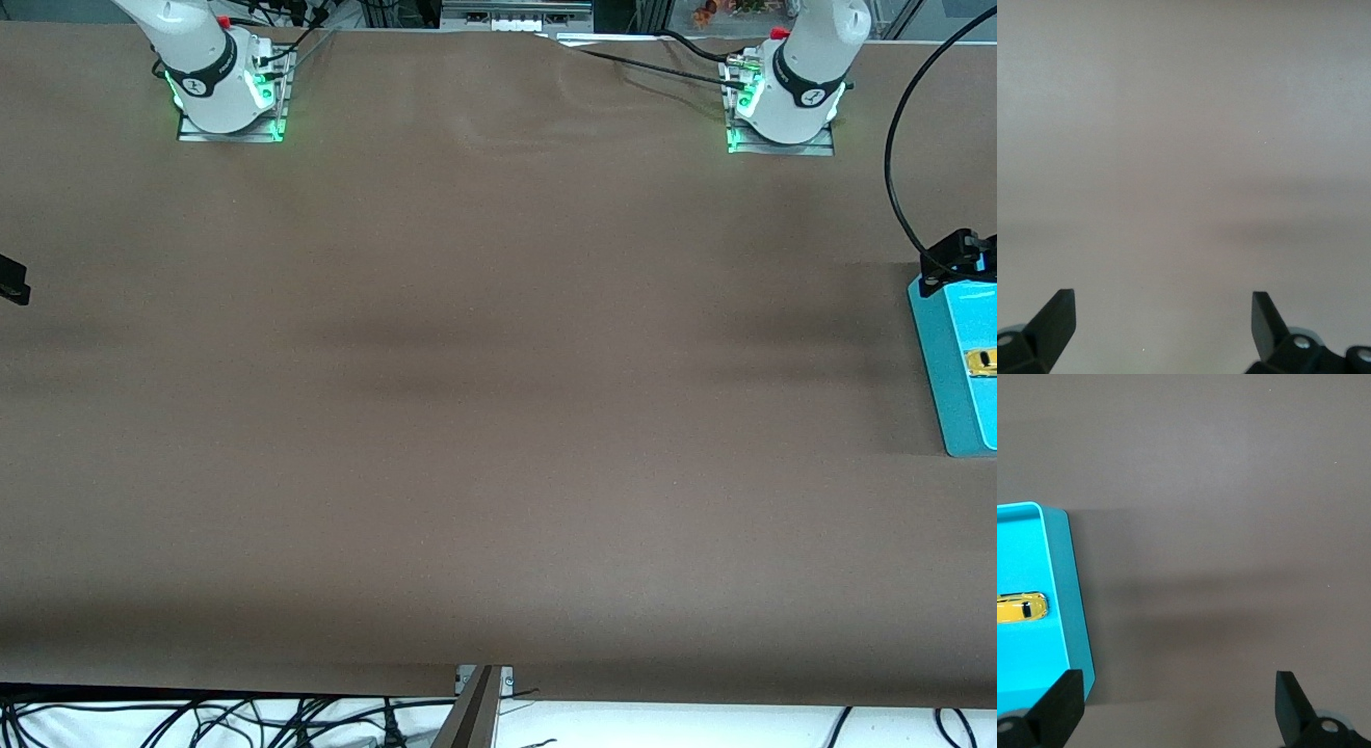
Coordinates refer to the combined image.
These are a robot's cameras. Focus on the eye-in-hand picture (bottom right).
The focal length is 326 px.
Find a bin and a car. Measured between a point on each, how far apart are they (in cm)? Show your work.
Bin: pixel (1069, 591), depth ~ 46.3 cm
Car: pixel (1014, 609), depth ~ 49.2 cm
Difference in the image plane ~ 10.2 cm
Depth difference = 49.2 - 46.3 = 2.9 cm
Straight-line distance = sqrt(difference in the image plane**2 + depth difference**2) = sqrt(10.2**2 + 2.9**2) = 10.6 cm
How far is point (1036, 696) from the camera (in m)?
0.525
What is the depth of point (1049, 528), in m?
0.415
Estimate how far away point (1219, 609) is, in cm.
53.7
